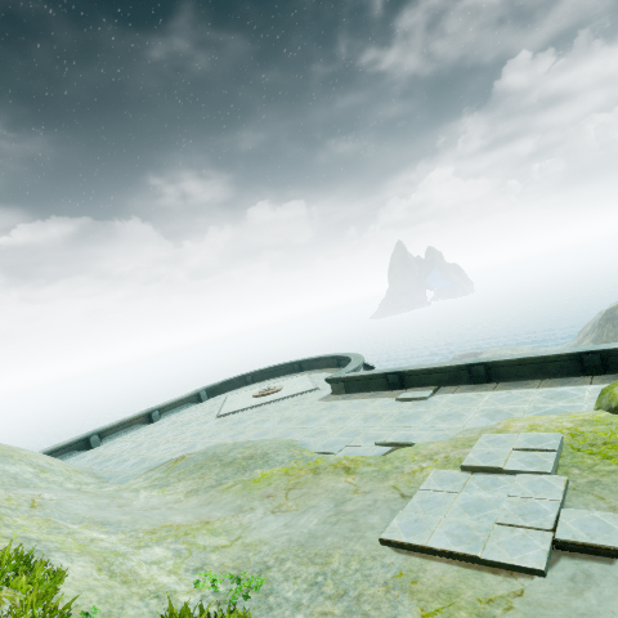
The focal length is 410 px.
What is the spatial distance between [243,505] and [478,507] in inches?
202

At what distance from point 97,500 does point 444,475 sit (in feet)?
26.7

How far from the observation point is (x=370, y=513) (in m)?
7.53

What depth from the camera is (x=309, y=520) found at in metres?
7.80

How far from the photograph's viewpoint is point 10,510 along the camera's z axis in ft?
25.4

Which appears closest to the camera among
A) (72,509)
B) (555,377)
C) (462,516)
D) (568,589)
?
(568,589)

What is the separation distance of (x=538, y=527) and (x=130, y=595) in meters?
5.94

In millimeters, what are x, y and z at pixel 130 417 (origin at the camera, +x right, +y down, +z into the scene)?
(-10499, 6580, 24134)

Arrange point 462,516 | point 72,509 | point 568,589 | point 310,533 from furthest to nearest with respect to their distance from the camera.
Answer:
1. point 72,509
2. point 310,533
3. point 462,516
4. point 568,589

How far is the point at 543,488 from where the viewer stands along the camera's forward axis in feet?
21.8

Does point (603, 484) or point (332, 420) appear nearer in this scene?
point (603, 484)

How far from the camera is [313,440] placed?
13775 millimetres

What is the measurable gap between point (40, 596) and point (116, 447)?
59.4ft

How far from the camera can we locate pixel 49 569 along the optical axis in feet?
17.4

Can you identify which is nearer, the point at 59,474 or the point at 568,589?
the point at 568,589

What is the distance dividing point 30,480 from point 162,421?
11450 mm

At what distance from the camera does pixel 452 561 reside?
18.6 ft

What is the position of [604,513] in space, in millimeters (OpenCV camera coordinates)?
(4193, 2933, 5686)

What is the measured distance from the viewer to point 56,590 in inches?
192

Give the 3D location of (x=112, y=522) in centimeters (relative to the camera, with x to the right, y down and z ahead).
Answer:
(-410, 451, 846)

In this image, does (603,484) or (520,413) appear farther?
(520,413)

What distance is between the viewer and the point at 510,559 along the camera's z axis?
5293mm

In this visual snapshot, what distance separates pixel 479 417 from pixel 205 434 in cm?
1230
